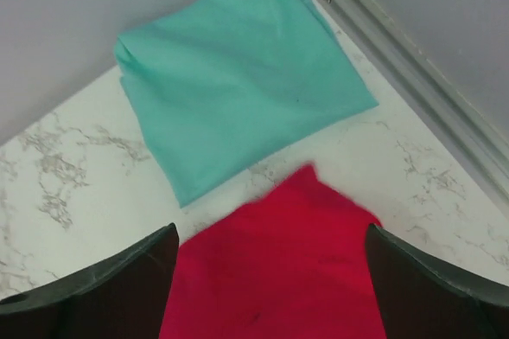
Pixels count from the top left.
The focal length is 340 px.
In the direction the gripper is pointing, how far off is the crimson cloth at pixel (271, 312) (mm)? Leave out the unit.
34

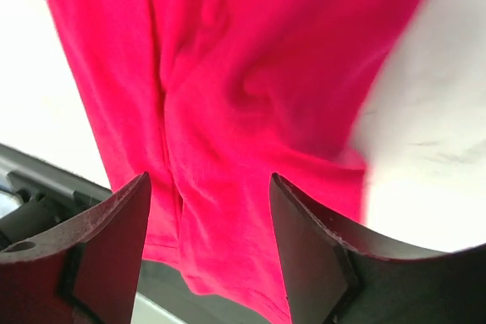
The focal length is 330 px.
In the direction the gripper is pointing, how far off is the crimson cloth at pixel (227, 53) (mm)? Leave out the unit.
53

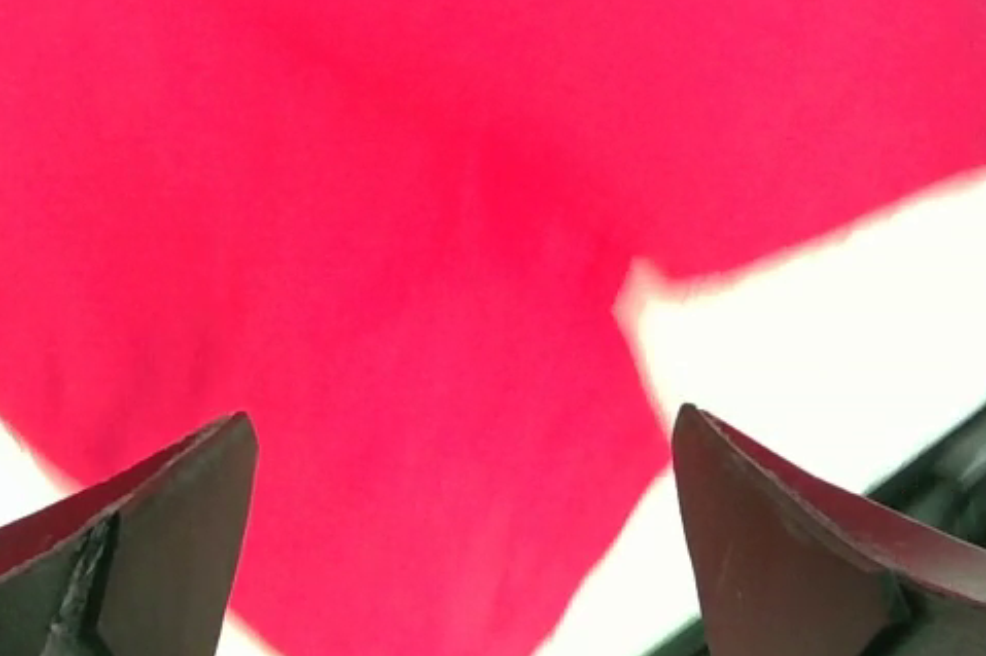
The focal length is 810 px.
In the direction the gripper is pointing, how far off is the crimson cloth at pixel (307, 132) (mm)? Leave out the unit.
151

